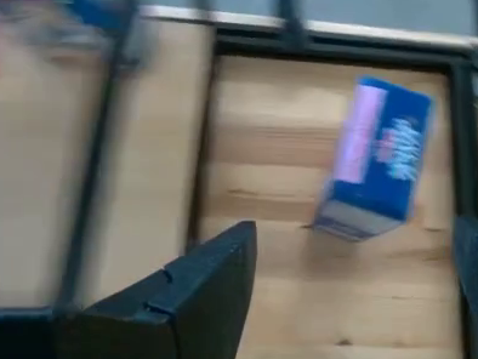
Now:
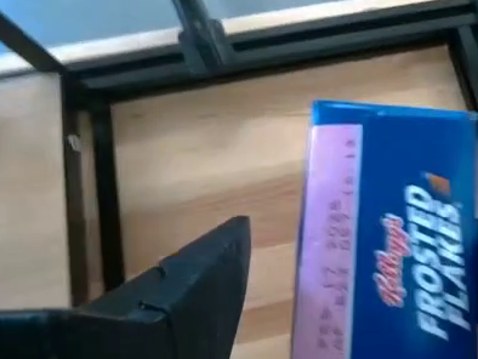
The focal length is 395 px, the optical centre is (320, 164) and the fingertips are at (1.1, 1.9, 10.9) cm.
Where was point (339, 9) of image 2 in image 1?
[380, 33]
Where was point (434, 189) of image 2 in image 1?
[413, 124]
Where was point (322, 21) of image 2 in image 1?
[369, 38]
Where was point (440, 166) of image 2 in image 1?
[417, 115]
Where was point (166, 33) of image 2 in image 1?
[276, 20]
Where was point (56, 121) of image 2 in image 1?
[201, 55]
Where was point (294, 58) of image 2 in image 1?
[348, 56]
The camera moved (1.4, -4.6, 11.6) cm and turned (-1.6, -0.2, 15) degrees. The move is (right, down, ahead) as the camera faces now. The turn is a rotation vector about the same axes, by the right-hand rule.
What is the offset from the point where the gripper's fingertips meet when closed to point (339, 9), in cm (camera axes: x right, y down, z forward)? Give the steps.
Same point in image 1: (380, 33)
Lens distortion: small
Without the rotation = (380, 33) rotated by (1.6, 0.2, -15) degrees = (344, 9)
Shift in x = 344 - 339 = 5 px, too small to triangulate
Depth by eye ≈ 22.7 cm
Right of the camera = (x - centre x) · depth / focal length = (339 - 320) · 22.7 / 395 = 1.1 cm
Down from the camera = (y - centre y) · depth / focal length = (9 - 164) · 22.7 / 395 = -8.9 cm
From the fingertips = (right, down, depth) - fingertips = (1.1, -8.9, 22.7) - (1.1, 1.9, 10.9) = (0.0, -10.8, 11.8) cm
Between the fingers? no
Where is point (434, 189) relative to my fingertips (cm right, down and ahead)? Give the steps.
Same point in image 1: (413, 124)
Lens distortion: small
Without the rotation = (413, 124) rotated by (1.6, 0.2, -15) degrees = (400, 90)
Shift in y = 90 - 189 = -99 px
Pixels from centre = 90 - 164 = -74 px
Depth = (focal length · move down - pixels from centre · move ahead) / shift = (395 · (-4.6) - (-74) · 11.6) / (-99) = (-1817 - (-858.4)) / (-99) = -958.6 / (-99) = 9.7 cm
Right of the camera = (x - centre x) · depth / focal length = (434 - 320) · 9.7 / 395 = 2.8 cm
Down from the camera = (y - centre y) · depth / focal length = (189 - 164) · 9.7 / 395 = 0.6 cm
From the fingertips = (right, down, depth) - fingertips = (2.8, 0.6, 9.7) - (1.1, 1.9, 10.9) = (1.7, -1.3, -1.2) cm
Between the fingers? maybe
